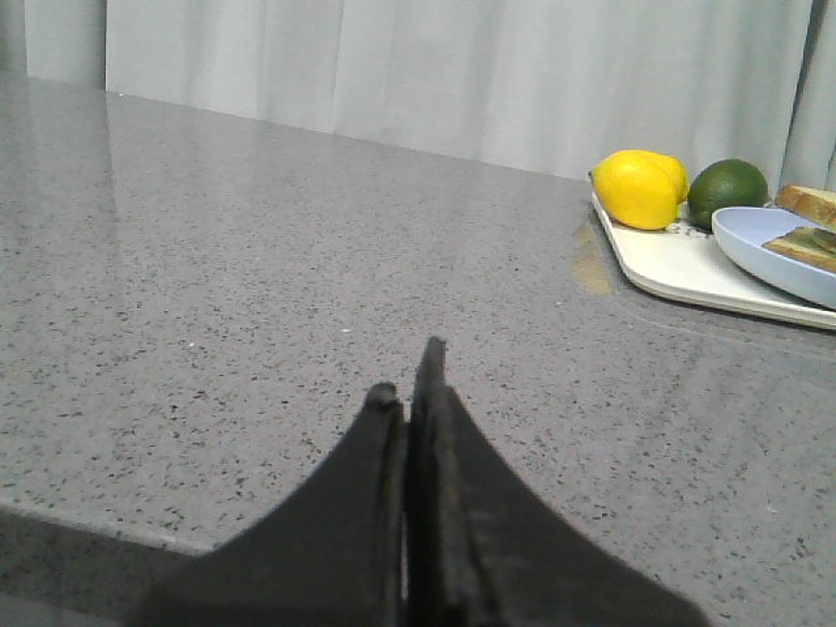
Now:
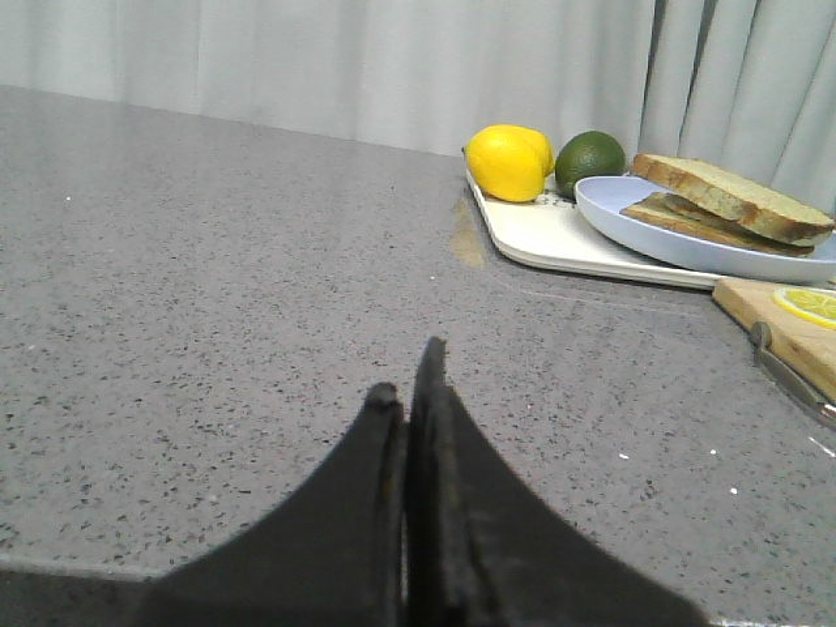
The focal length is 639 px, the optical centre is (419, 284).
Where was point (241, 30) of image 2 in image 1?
[377, 54]
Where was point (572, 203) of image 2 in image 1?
[707, 233]
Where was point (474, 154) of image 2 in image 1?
[603, 179]
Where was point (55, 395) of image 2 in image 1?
[212, 391]
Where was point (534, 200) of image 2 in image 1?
[665, 228]
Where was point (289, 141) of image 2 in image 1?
[415, 161]
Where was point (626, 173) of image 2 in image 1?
[767, 204]
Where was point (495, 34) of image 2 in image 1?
[630, 58]
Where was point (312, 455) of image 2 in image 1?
hidden
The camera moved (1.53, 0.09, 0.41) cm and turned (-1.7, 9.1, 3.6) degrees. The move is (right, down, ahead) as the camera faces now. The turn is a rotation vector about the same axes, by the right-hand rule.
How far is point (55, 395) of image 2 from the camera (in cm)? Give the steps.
Match in image 1: (212, 391)
Lens distortion: small
With the camera's turn undone = (212, 391) rotated by (1.7, -9.1, -3.6) degrees = (101, 395)
Parallax in x = 101 - 55 = 46 px
Pixels from centre = 101 - 419 = -318 px
Depth = (focal length * move right - pixels from centre * move ahead) / parallax = (639 * 1.53 - (-318) * 0.41) / 46 = (977.67 - (-130.38)) / 46 = 1108.05 / 46 = 24.1 cm
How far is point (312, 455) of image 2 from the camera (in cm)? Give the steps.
Match in image 1: hidden, so can't triangulate
Estimated depth ≈ 23.9 cm
